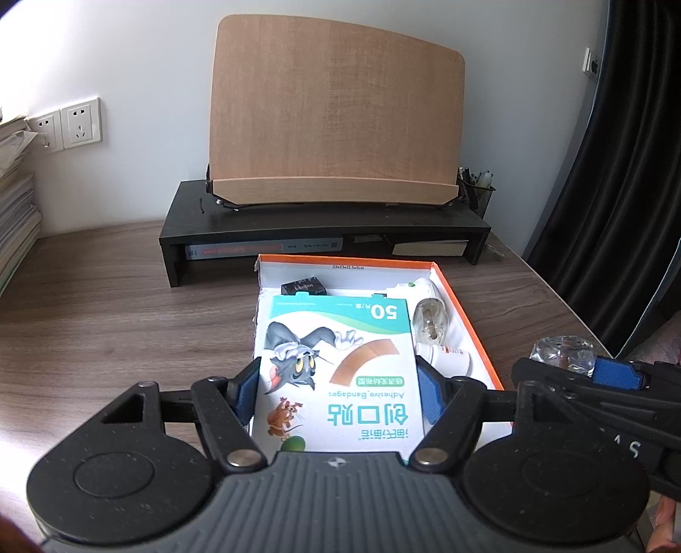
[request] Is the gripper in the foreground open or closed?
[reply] The gripper is open, with its two jaws spread apart.
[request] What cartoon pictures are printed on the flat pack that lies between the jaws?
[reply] It shows a grey cartoon cat and a smaller brown cartoon mouse, both upside down or tilted in this view.
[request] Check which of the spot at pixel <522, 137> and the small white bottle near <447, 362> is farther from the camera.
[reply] The spot at pixel <522, 137>.
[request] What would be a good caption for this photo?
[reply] A robot gripper reaches toward a box of supplies on a wooden desk.
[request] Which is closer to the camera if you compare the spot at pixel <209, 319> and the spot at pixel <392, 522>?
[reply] The spot at pixel <392, 522>.
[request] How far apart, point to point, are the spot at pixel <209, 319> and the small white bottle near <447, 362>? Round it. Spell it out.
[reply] Twenty-seven centimetres.
